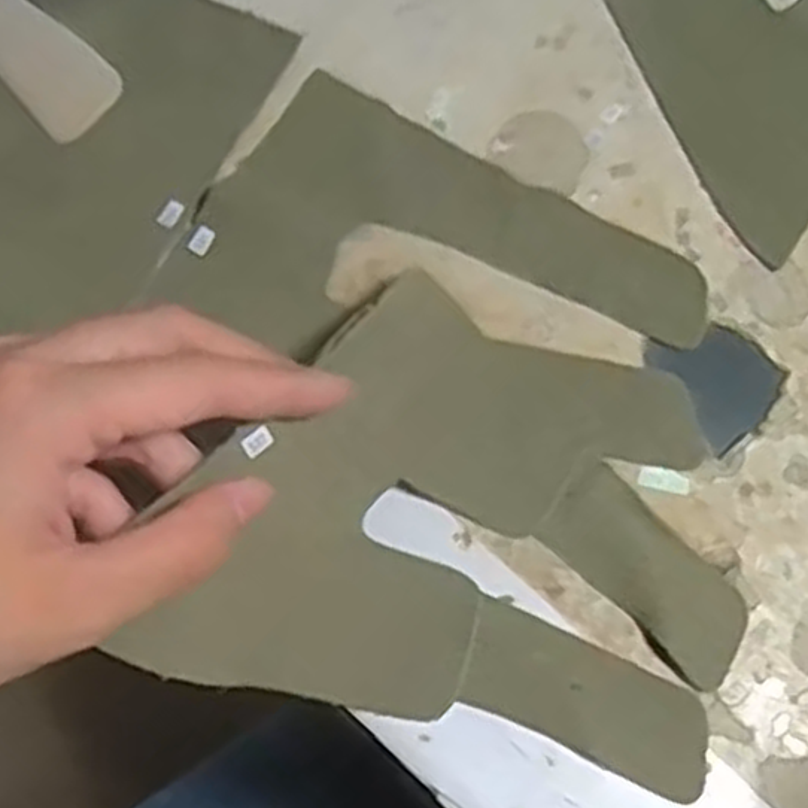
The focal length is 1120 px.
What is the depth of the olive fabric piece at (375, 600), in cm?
30.0
